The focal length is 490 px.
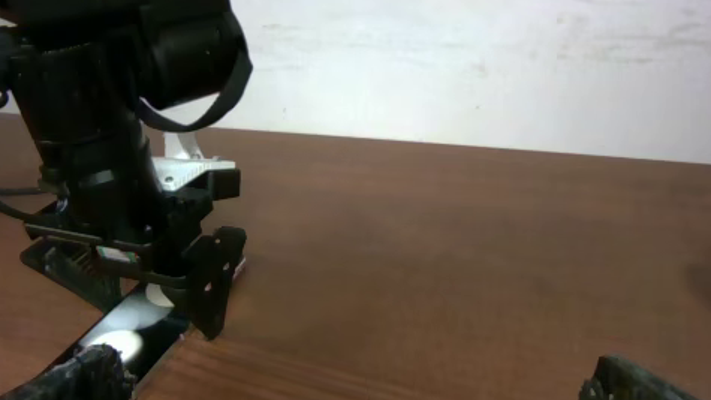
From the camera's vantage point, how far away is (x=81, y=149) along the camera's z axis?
0.850 feet

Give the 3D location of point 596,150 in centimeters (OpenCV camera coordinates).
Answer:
(28.7, -5.9, 57.2)

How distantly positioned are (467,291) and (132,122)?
0.26 meters

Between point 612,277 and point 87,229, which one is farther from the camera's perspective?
point 612,277

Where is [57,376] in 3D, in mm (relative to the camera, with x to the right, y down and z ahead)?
(-47, 28, 77)

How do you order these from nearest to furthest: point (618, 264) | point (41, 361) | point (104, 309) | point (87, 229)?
1. point (87, 229)
2. point (41, 361)
3. point (104, 309)
4. point (618, 264)

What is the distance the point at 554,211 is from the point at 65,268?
41.6 cm

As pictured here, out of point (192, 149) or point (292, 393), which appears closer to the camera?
point (292, 393)

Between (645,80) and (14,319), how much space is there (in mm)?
641

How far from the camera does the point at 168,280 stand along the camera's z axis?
0.28 m

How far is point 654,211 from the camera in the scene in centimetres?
45.8

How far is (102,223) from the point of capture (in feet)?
0.92

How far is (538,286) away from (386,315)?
121 millimetres

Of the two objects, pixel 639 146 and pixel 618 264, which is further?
pixel 639 146

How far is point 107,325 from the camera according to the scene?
35.3cm

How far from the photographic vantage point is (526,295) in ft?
1.21

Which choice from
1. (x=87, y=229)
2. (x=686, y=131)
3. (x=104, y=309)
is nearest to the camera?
(x=87, y=229)

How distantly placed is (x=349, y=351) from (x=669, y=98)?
1.482ft

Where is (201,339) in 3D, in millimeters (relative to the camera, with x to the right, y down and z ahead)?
(-110, 100, 349)

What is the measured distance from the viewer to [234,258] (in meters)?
0.33

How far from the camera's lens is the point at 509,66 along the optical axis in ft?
1.84

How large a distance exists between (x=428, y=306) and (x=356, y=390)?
0.298 feet

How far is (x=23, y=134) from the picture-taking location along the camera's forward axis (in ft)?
2.51
